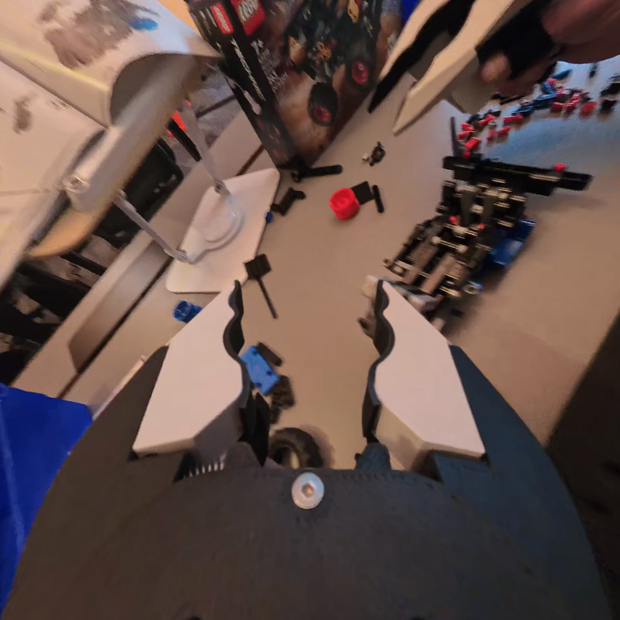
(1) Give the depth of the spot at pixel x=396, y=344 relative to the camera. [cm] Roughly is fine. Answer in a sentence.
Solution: The camera sees the spot at pixel x=396, y=344 at a depth of 9 cm.
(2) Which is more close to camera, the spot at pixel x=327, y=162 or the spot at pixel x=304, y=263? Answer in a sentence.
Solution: Weighing the spot at pixel x=327, y=162 against the spot at pixel x=304, y=263 for camera distance, the nearer is the spot at pixel x=304, y=263.
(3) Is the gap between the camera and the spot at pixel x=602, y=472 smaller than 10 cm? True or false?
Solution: False
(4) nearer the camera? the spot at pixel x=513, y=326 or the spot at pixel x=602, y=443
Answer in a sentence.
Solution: Out of the spot at pixel x=513, y=326 and the spot at pixel x=602, y=443, closest to the camera is the spot at pixel x=602, y=443.
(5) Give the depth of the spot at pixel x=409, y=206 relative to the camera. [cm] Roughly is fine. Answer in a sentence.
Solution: In this image, the depth of the spot at pixel x=409, y=206 is roughly 29 cm.
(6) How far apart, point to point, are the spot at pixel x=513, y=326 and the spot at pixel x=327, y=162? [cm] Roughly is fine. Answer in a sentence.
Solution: The estimated distance from the spot at pixel x=327, y=162 to the spot at pixel x=513, y=326 is 32 cm.
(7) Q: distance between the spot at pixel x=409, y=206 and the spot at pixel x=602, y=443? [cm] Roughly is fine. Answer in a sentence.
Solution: A string stretched from the spot at pixel x=409, y=206 to the spot at pixel x=602, y=443 would measure 24 cm.
